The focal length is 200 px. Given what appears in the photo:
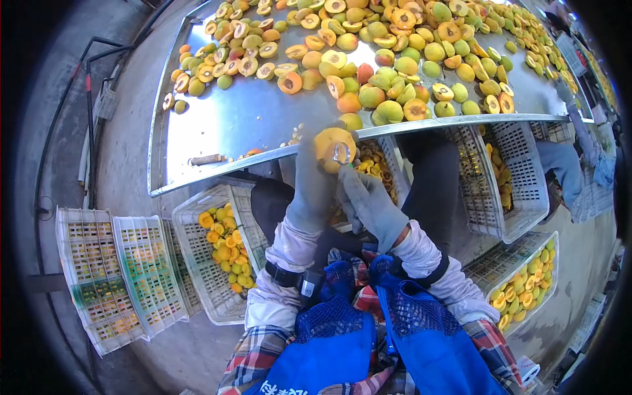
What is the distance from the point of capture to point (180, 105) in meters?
0.542

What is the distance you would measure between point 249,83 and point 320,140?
421 millimetres

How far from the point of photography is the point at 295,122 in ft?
1.597

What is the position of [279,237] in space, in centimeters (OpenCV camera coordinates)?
(-6.8, 6.7, 30.7)

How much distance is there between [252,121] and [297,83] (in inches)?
6.21

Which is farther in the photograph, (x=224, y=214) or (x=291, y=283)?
(x=224, y=214)

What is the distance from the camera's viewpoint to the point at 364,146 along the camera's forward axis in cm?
74.6

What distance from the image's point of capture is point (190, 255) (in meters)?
0.682

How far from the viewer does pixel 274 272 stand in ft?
1.025

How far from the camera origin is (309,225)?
0.298 m

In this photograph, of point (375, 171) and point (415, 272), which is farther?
point (375, 171)

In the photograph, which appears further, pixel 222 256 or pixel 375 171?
pixel 222 256

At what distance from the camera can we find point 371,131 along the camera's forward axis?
39.3cm

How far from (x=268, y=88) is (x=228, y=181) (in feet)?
1.925

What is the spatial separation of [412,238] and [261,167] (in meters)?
0.820

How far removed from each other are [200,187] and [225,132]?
24.19 inches

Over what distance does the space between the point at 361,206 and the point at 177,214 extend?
78.9 centimetres

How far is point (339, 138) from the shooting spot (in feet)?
0.903

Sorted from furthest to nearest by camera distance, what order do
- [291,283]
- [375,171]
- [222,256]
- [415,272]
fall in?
[222,256] > [375,171] > [291,283] > [415,272]

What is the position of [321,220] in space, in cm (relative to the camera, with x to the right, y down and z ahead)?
(-0.2, 3.9, 30.7)

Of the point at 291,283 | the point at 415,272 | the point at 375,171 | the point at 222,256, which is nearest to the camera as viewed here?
the point at 415,272

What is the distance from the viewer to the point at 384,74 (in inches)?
16.24

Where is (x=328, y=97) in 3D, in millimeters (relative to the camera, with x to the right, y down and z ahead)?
(15, -247, 473)
